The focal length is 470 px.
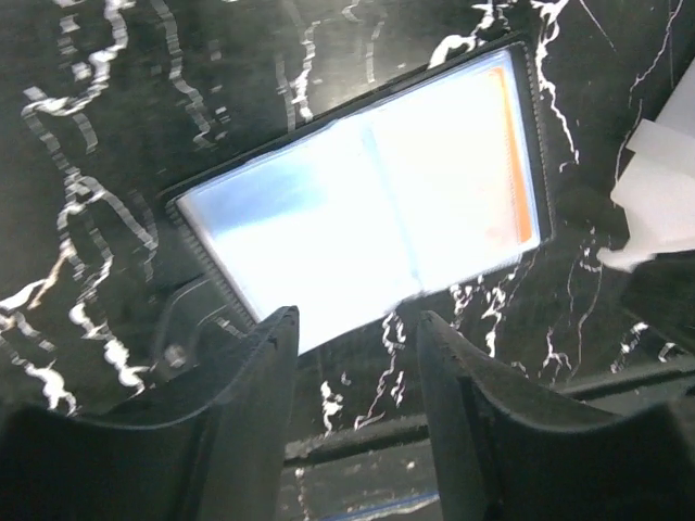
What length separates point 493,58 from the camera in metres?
0.183

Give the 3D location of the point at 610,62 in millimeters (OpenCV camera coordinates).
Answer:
(112, -84, 195)

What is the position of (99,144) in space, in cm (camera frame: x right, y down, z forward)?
(-9.0, -4.2, 17.3)

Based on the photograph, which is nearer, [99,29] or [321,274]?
[99,29]

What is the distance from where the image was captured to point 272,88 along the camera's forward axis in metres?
0.174

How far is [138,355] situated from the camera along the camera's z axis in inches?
8.83

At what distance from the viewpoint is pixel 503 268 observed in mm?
242

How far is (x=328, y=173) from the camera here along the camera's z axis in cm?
18.8

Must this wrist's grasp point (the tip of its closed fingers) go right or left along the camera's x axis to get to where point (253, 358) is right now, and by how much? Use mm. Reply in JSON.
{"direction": "left", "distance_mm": 23}

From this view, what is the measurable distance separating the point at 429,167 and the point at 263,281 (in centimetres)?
8.7

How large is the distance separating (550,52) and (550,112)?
25 mm

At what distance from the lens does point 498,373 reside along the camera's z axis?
0.301 ft

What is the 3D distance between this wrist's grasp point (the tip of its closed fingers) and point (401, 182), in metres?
0.075

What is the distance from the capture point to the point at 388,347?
255mm

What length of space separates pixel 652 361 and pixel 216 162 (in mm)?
313

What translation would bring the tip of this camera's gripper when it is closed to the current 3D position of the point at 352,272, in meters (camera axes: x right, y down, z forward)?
(0.000, -0.014, 0.064)

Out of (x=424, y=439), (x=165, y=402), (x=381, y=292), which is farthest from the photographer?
(x=424, y=439)

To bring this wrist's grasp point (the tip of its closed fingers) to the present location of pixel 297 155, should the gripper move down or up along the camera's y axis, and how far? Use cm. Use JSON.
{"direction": "up", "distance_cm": 5.9}

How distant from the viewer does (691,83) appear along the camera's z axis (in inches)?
7.81

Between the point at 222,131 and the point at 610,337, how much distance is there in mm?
261

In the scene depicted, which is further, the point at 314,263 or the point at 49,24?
the point at 314,263

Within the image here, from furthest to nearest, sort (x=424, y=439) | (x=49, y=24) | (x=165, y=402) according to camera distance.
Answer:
(x=424, y=439), (x=49, y=24), (x=165, y=402)

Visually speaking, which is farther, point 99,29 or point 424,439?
point 424,439

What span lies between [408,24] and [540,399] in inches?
5.73

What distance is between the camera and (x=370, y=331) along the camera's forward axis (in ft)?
0.809

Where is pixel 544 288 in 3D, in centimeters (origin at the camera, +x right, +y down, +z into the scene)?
(11.0, 1.5, 25.6)

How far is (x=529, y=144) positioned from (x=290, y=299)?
0.127 metres
